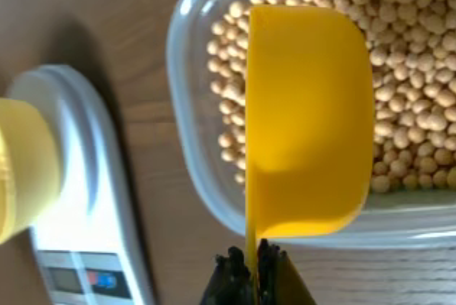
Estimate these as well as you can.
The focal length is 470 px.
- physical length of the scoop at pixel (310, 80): 2.2 inches.
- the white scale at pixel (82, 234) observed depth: 15.3 inches.
